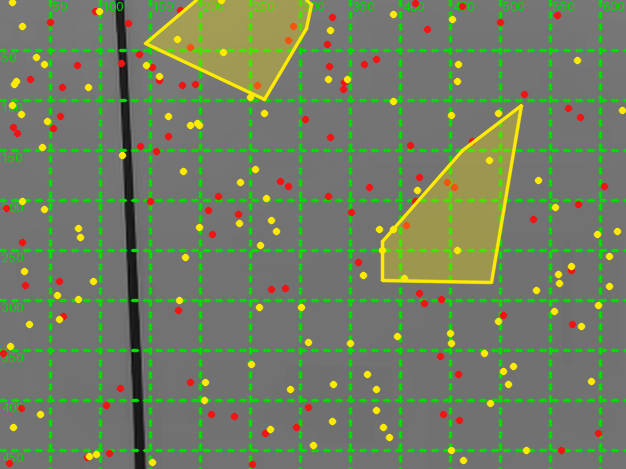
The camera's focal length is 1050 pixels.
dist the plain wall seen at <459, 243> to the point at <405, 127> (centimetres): 4.3
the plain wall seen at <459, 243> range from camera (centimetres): 34.1
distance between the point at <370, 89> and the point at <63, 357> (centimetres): 13.3
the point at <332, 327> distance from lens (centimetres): 33.2
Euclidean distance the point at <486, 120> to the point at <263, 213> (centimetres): 8.1
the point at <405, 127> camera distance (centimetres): 35.1
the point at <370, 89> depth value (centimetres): 35.4
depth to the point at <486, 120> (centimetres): 35.3
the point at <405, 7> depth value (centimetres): 36.2
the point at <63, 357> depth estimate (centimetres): 32.4
